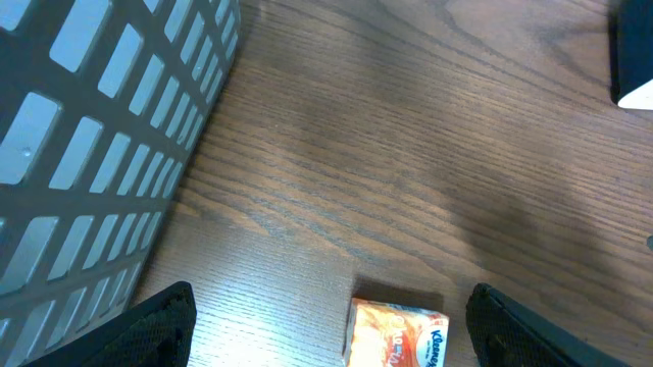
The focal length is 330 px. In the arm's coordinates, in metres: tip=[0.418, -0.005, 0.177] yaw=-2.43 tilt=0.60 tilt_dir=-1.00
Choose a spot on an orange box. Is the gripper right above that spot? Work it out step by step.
Orange box: at (395, 332)
Spot straight below the gripper: (306, 255)
Offset right in the image ≈ 0.066 m
Offset up in the image ≈ -0.054 m
Image right, in the arm's axes = (cos(yaw), sin(yaw)) = (cos(-2.43), sin(-2.43)) = (-0.757, -0.653)
Image up, in the arm's axes = (-sin(yaw), cos(yaw)) = (0.653, -0.757)
Move = offset right × image right + offset up × image up = 0.066 × (-0.757, -0.653) + (-0.054) × (0.653, -0.757) = (-0.085, -0.002) m
Goal = tip + move = (0.418, -0.005) + (-0.085, -0.002) = (0.333, -0.007) m
Length of the move = √((-0.085)² + (-0.002)²) = 0.085 m
Lined up (within 0.02 m)? 0.085 ≥ 0.02, so no
